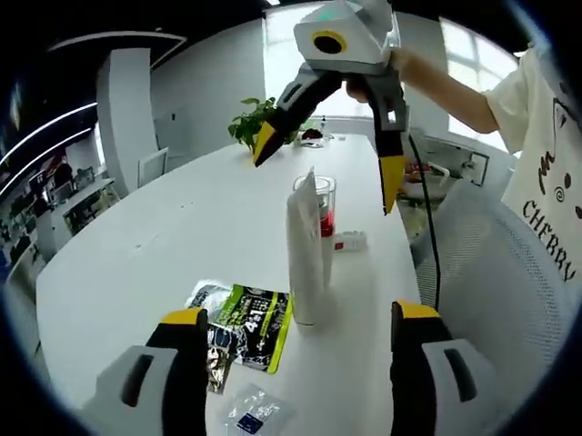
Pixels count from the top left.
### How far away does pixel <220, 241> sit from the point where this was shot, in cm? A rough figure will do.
37 centimetres

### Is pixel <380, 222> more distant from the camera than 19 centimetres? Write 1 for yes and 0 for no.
1

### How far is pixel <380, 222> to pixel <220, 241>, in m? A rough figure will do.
0.35 metres

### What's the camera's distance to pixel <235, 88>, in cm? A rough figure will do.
212 centimetres

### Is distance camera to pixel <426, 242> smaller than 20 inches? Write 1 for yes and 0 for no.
1

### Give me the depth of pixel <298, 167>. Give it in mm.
777 millimetres

